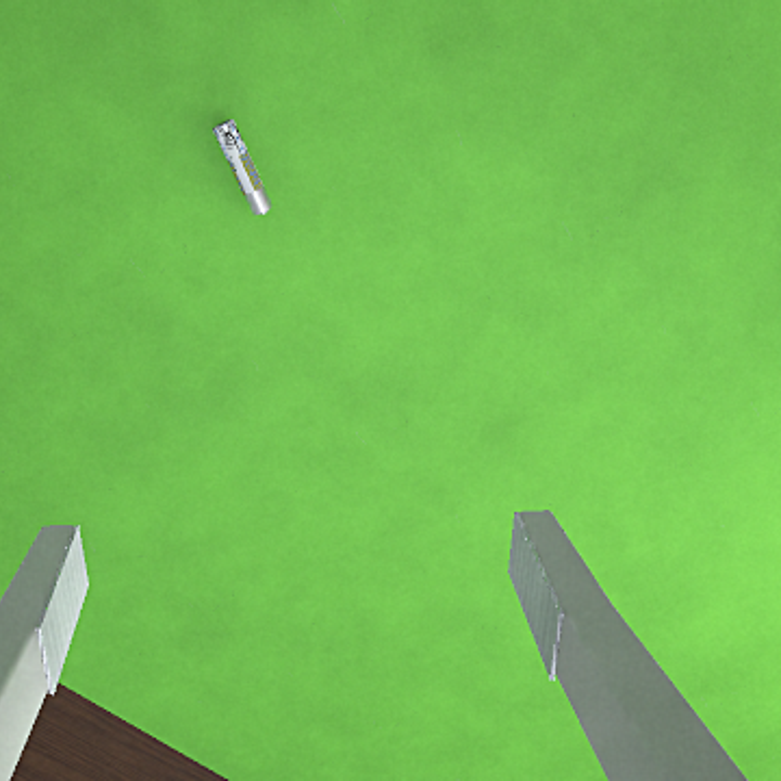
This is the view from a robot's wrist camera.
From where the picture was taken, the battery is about 38.3 cm away.
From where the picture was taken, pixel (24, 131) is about 38.5 cm away.
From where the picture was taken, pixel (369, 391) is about 44.3 cm away.
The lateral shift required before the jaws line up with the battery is 2.0 cm to the left.
